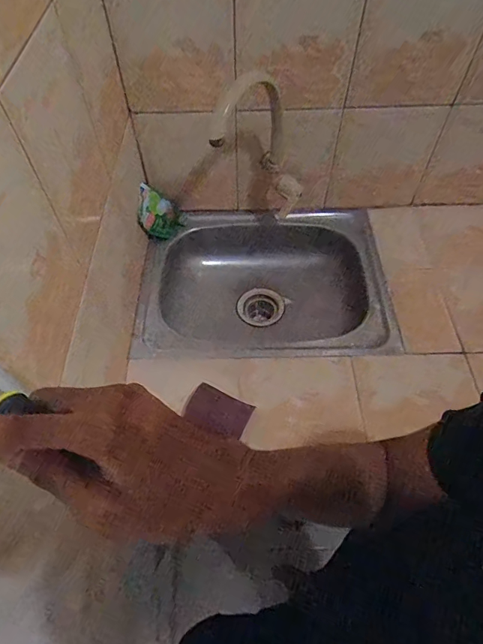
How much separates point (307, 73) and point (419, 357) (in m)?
0.536

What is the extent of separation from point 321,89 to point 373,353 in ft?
1.617

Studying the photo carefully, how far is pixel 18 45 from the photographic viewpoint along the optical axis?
390 millimetres

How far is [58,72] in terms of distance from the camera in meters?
0.482

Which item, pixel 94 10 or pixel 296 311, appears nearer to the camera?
pixel 94 10

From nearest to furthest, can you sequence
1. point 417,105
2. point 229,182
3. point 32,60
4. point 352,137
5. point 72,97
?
point 32,60 < point 72,97 < point 417,105 < point 352,137 < point 229,182

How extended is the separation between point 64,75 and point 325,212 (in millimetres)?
623

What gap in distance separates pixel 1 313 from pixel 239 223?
0.681m

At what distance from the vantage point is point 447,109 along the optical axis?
0.777 metres

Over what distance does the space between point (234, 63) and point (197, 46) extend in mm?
64

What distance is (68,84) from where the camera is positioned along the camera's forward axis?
518 millimetres

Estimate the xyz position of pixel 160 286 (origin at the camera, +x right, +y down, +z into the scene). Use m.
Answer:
(-0.171, -0.075, 0.891)

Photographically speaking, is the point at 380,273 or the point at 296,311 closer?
the point at 380,273

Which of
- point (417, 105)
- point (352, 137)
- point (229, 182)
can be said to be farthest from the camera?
point (229, 182)

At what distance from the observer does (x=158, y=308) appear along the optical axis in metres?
0.863

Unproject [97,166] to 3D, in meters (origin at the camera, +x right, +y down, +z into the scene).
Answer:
(-0.211, -0.228, 0.617)

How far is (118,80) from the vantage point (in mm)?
724

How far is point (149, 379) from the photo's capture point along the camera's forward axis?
74.3cm

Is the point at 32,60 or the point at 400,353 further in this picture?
the point at 400,353

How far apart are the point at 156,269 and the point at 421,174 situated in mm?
596

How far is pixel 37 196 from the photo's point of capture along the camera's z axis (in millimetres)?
439

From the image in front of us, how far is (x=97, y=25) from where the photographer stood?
0.643m

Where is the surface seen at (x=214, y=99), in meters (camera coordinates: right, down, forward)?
(-0.049, -0.394, 0.750)
